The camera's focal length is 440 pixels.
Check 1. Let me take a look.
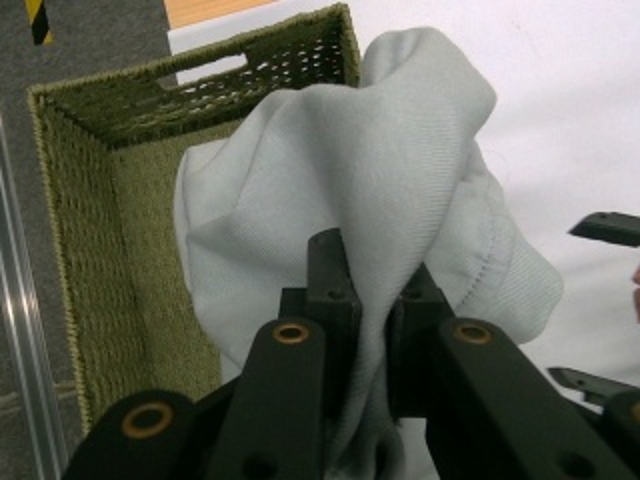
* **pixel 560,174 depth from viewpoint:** 426 millimeters
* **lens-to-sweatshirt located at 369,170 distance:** 87 millimeters
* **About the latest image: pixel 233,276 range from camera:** 136 millimeters
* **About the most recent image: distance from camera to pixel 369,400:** 86 millimeters
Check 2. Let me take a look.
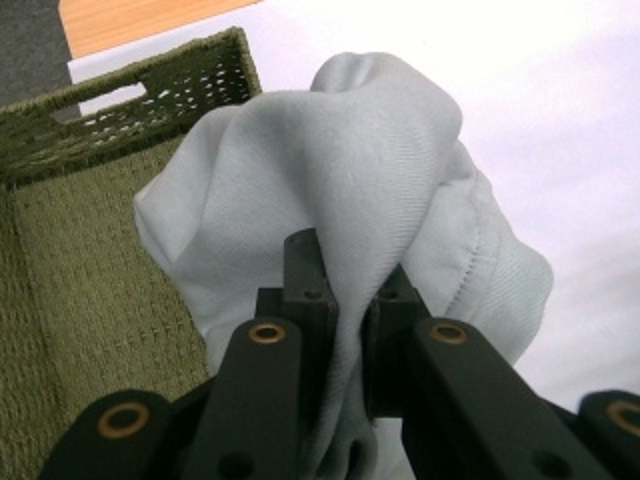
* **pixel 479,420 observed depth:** 55 millimeters
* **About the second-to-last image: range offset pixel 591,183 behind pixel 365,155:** 336 millimeters
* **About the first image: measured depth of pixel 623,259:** 416 millimeters
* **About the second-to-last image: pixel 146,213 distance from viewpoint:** 433 millimeters
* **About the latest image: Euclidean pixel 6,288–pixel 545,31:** 567 millimeters
